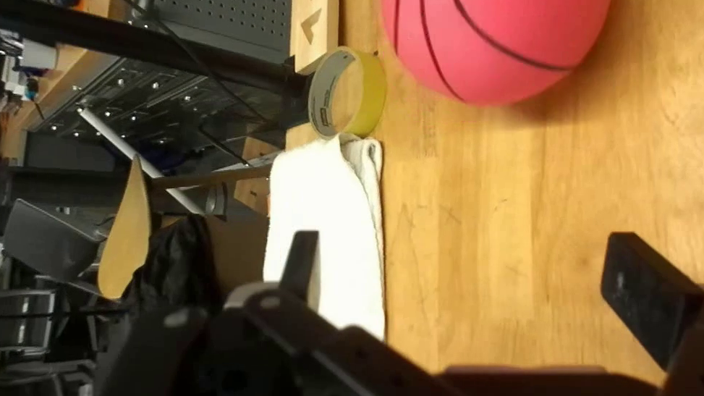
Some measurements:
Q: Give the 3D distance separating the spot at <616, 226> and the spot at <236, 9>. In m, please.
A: 1.087
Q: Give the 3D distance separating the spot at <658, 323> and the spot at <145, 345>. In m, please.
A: 0.119
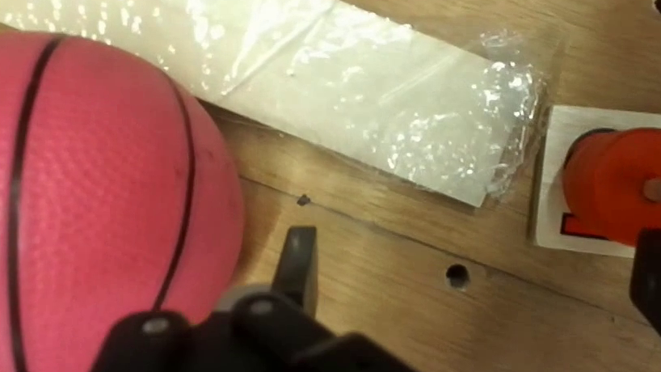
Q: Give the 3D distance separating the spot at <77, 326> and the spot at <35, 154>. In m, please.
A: 0.043
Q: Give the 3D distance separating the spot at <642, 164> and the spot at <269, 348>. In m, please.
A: 0.125
